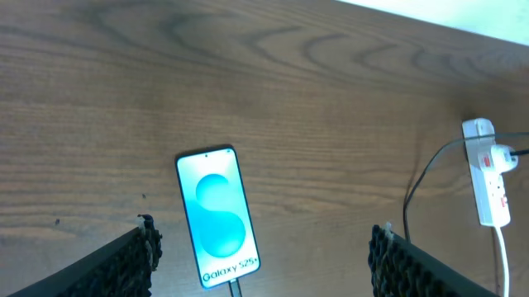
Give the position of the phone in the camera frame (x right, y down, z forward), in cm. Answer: -6.6, 4.8, 32.5
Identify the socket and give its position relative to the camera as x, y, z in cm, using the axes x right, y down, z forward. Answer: 41.5, 5.9, 49.8
